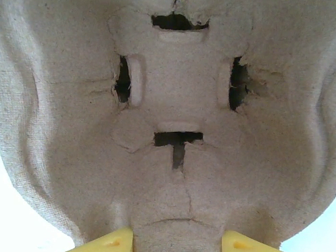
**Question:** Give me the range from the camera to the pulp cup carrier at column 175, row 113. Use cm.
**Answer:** about 11.5cm

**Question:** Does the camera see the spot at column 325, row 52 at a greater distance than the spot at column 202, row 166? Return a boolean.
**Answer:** false

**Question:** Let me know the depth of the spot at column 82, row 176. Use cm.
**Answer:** about 9.1cm

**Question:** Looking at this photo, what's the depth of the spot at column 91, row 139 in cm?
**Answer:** about 9.7cm

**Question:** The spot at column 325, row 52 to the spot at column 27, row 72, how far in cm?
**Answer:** about 8.2cm

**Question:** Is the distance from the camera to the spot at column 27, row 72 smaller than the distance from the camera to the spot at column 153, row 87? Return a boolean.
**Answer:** true

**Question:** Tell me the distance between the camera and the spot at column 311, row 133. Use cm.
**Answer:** about 7.8cm

